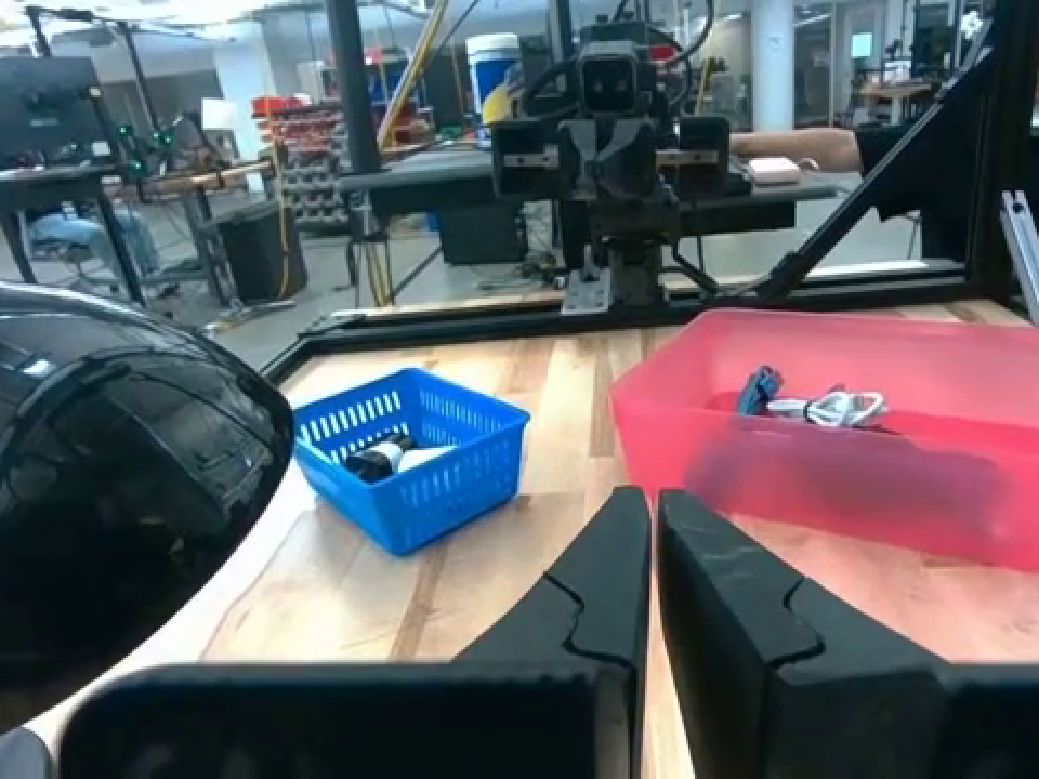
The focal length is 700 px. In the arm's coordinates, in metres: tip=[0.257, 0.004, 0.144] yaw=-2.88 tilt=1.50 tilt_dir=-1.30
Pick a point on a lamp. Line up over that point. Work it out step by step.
Lamp: pixel (66, 498)
Spot straight below the gripper: below the image
Gap right in the image ~ -0.138 m
Gap up in the image ~ 0.049 m
Image right, in the arm's axes = (cos(yaw), sin(yaw)) = (cos(-2.88), sin(-2.88)) = (-0.966, -0.259)
Image up, in the arm's axes = (-sin(yaw), cos(yaw)) = (0.259, -0.966)
Move = gap right * image right + gap up * image up = -0.138 * (-0.966, -0.259) + 0.049 * (0.259, -0.966) = (0.146, -0.012) m
New position = tip + move = (0.257, 0.004) + (0.146, -0.012) = (0.403, -0.008) m
Distance to move = sqrt(0.146**2 + (-0.012)**2) = 0.146 m
Lined up before the move (within 0.02 m)? 0.146 >= 0.02, so no
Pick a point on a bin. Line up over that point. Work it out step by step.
Bin: pixel (886, 468)
Spot straight below the gripper: below the image
Gap right in the image ~ 0.141 m
Gap up in the image ~ 0.246 m
Image right, in the arm's axes = (cos(yaw), sin(yaw)) = (cos(-2.88), sin(-2.88)) = (-0.966, -0.259)
Image up, in the arm's axes = (-sin(yaw), cos(yaw)) = (0.259, -0.966)
Move = gap right * image right + gap up * image up = 0.141 * (-0.966, -0.259) + 0.246 * (0.259, -0.966) = (-0.072, -0.274) m
New position = tip + move = (0.257, 0.004) + (-0.072, -0.274) = (0.185, -0.270) m
Distance to move = sqrt((-0.072)**2 + (-0.274)**2) = 0.283 m
Lined up before the move (within 0.02 m)? 0.283 >= 0.02, so no
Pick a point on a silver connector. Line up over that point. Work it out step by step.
Silver connector: pixel (840, 405)
Spot straight below the gripper: below the image
Gap right in the image ~ 0.153 m
Gap up in the image ~ 0.360 m
Image right, in the arm's axes = (cos(yaw), sin(yaw)) = (cos(-2.88), sin(-2.88)) = (-0.966, -0.259)
Image up, in the arm's axes = (-sin(yaw), cos(yaw)) = (0.259, -0.966)
Move = gap right * image right + gap up * image up = 0.153 * (-0.966, -0.259) + 0.360 * (0.259, -0.966) = (-0.055, -0.387) m
New position = tip + move = (0.257, 0.004) + (-0.055, -0.387) = (0.202, -0.383) m
Distance to move = sqrt((-0.055)**2 + (-0.387)**2) = 0.391 m
Lined up before the move (within 0.02 m)? 0.391 >= 0.02, so no
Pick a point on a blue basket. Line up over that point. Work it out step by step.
Blue basket: pixel (431, 487)
Spot straight below the gripper: below the image
Gap right in the image ~ -0.126 m
Gap up in the image ~ 0.290 m
Image right, in the arm's axes = (cos(yaw), sin(yaw)) = (cos(-2.88), sin(-2.88)) = (-0.966, -0.259)
Image up, in the arm's axes = (-sin(yaw), cos(yaw)) = (0.259, -0.966)
Move = gap right * image right + gap up * image up = -0.126 * (-0.966, -0.259) + 0.290 * (0.259, -0.966) = (0.197, -0.248) m
New position = tip + move = (0.257, 0.004) + (0.197, -0.248) = (0.454, -0.244) m
Distance to move = sqrt(0.197**2 + (-0.248)**2) = 0.317 m
Lined up before the move (within 0.02 m)? 0.317 >= 0.02, so no
